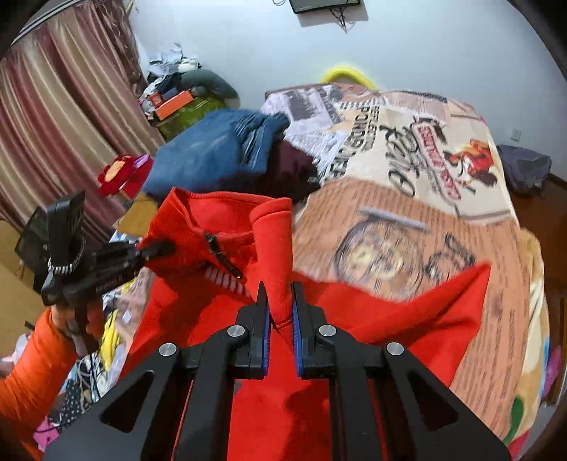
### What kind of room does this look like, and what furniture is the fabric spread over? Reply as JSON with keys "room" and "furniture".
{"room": "bedroom", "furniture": "bed"}

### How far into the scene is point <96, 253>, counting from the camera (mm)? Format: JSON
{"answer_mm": 200}

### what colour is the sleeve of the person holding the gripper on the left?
orange

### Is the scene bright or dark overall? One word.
Bright

